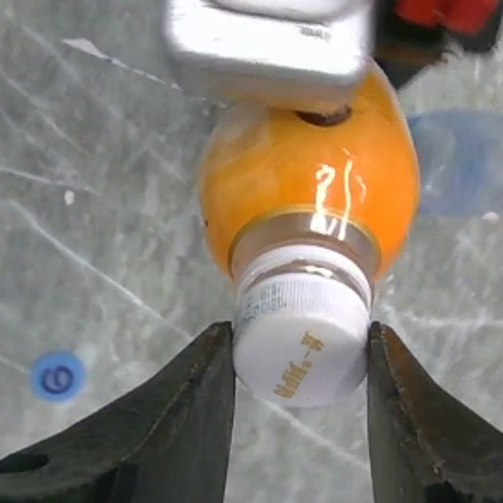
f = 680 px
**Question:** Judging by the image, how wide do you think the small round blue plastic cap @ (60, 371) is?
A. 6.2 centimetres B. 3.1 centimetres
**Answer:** B

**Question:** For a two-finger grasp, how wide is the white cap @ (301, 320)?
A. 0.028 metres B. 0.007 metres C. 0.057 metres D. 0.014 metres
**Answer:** A

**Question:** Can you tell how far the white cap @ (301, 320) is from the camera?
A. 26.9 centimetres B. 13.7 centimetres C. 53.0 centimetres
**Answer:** B

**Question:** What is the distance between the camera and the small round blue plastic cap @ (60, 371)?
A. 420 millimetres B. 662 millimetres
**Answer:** A

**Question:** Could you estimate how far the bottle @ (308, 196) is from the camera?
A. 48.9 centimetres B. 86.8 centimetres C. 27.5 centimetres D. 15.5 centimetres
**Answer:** D

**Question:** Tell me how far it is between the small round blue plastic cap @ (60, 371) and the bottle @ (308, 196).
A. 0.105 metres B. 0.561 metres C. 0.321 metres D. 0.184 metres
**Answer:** C

